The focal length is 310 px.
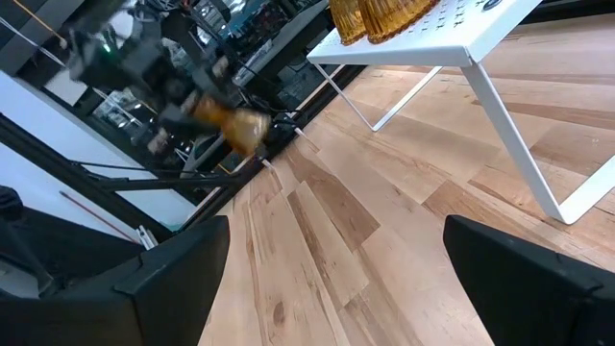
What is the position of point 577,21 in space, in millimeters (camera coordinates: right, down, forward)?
(294, -169, 345)

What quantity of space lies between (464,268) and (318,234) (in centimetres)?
32.2

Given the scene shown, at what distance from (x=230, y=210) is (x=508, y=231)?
0.592 meters

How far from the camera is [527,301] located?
72mm

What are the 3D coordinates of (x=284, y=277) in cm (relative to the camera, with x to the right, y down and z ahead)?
(-3.5, 13.2, 39.8)

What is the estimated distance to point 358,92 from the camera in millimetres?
659

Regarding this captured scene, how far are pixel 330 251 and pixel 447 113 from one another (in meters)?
0.227

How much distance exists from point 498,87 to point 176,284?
39.7 centimetres

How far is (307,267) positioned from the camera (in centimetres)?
37.8

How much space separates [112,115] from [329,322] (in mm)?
3656

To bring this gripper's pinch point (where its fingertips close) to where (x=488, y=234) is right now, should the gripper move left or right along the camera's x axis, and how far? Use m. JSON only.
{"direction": "right", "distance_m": 0.039}

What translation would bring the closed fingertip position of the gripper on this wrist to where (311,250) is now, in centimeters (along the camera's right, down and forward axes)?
(-1.1, 7.9, 28.9)

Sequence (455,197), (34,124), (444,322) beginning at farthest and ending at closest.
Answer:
(34,124) > (455,197) > (444,322)

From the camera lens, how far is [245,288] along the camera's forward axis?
44.6 centimetres

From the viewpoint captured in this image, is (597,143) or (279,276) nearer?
(597,143)

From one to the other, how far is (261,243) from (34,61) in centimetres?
366.3

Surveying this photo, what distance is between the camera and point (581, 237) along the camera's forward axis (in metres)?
0.200

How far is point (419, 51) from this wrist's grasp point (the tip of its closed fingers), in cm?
12.9

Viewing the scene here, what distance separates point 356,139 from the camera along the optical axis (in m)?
0.523

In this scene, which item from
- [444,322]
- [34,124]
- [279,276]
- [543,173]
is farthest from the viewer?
[34,124]

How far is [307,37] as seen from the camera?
3.396ft

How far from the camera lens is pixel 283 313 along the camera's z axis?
0.352 m

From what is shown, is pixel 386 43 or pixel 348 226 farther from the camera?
pixel 348 226

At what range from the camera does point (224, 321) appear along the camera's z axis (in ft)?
1.402

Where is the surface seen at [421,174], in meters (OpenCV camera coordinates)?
(0.123, 0.001, 0.350)

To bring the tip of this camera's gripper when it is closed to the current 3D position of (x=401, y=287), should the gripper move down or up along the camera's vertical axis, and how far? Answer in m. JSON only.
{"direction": "down", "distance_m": 0.080}

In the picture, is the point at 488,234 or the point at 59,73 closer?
the point at 488,234
